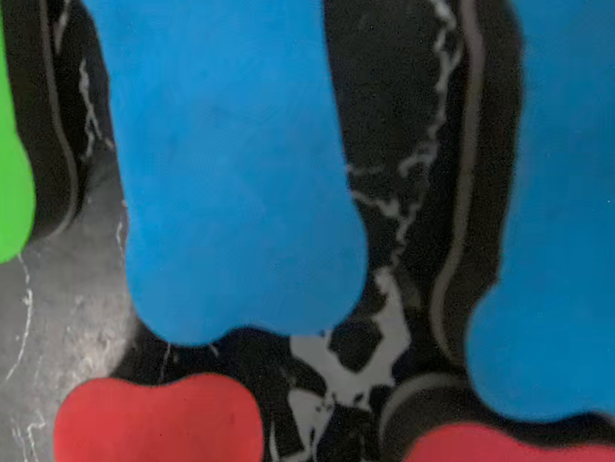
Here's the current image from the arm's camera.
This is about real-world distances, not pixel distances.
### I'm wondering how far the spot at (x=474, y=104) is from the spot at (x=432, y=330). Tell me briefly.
Approximately 3.8 centimetres.

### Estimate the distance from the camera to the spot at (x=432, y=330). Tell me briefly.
10.2 centimetres.

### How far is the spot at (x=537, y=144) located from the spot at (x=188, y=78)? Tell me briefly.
Roughly 4.9 centimetres.

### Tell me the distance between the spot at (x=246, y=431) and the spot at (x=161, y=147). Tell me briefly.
4.6 centimetres

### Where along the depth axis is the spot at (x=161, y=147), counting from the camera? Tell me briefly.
7.7 centimetres, roughly.

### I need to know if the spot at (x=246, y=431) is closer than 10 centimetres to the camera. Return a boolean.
true

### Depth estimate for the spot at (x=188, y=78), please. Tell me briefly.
The camera is 7.6 centimetres from the spot at (x=188, y=78).

